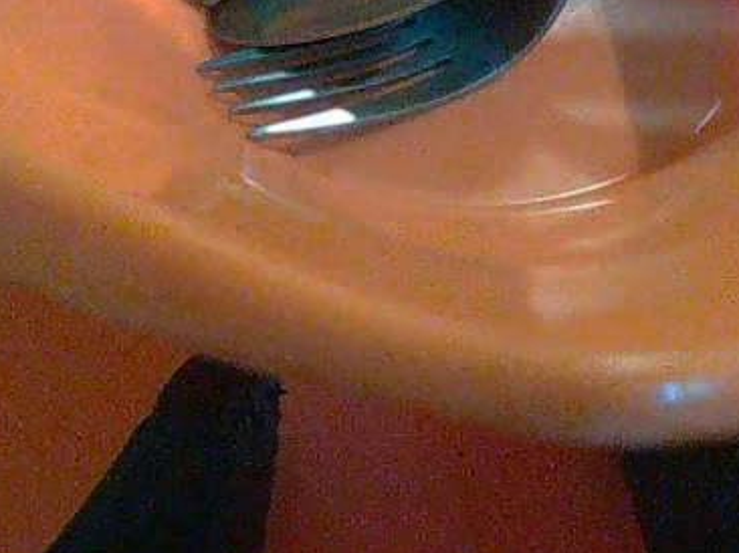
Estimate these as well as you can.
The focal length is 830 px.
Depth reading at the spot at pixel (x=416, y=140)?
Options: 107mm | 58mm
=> 107mm
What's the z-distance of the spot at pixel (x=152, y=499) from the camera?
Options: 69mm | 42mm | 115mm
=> 69mm
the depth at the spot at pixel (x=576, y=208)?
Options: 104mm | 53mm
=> 104mm
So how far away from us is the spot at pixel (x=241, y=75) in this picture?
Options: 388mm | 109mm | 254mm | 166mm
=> 109mm
